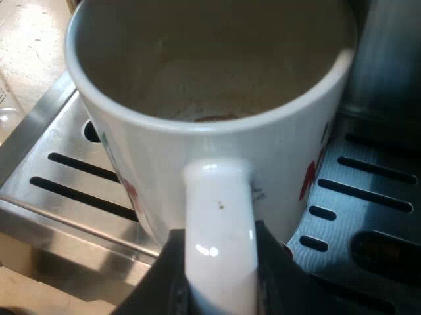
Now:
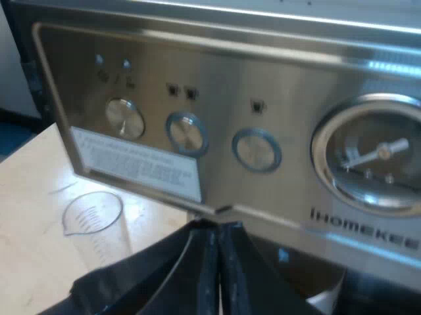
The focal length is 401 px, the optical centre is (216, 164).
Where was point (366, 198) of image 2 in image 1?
out of view
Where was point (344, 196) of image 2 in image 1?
out of view
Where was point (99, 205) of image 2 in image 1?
out of view
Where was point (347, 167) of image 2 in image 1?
out of view
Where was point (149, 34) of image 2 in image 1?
out of view
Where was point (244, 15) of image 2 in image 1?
out of view
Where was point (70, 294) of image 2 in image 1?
out of view
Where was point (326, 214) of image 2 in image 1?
out of view
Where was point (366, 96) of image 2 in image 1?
out of view
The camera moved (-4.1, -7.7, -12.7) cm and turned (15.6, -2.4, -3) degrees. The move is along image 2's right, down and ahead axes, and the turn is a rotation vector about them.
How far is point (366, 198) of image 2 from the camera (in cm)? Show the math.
Same point in image 1: out of view, so can't triangulate
Depth ≈ 14.3 cm
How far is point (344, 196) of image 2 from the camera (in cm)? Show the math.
Same point in image 1: out of view, so can't triangulate
Depth ≈ 14.6 cm
